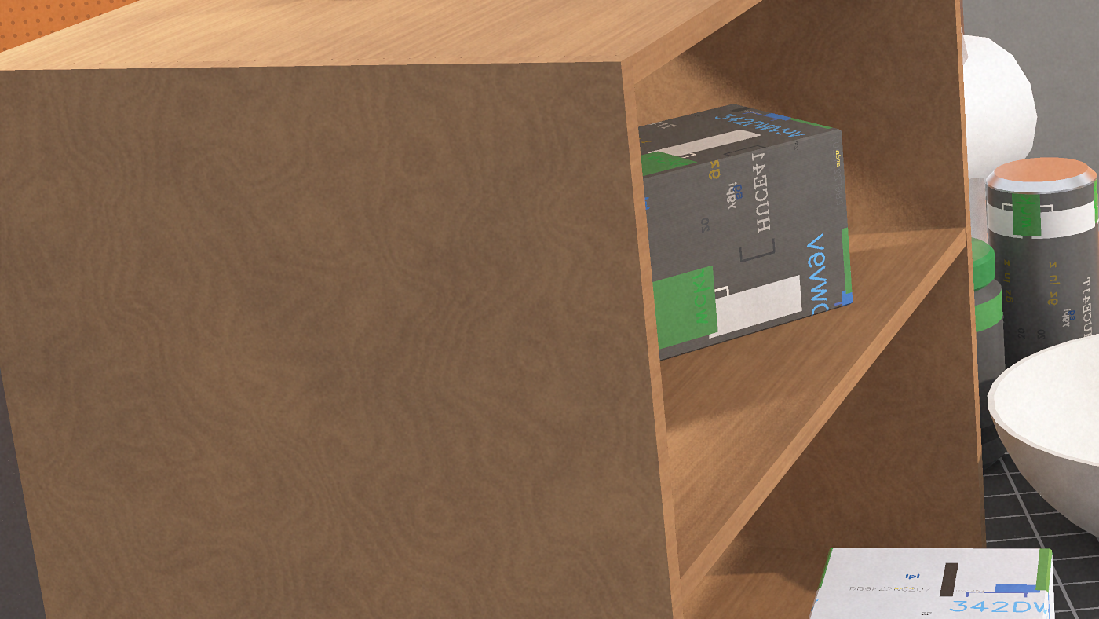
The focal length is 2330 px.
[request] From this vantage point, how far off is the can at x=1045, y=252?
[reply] 112.0cm.
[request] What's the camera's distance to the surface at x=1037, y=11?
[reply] 344.8cm.
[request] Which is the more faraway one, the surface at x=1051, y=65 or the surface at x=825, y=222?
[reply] The surface at x=1051, y=65.
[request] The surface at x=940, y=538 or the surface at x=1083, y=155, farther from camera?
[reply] The surface at x=1083, y=155.
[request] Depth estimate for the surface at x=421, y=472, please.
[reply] 67.5cm.
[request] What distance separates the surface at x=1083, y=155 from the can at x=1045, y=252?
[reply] 246.9cm.
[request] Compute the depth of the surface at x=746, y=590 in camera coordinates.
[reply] 100.8cm.
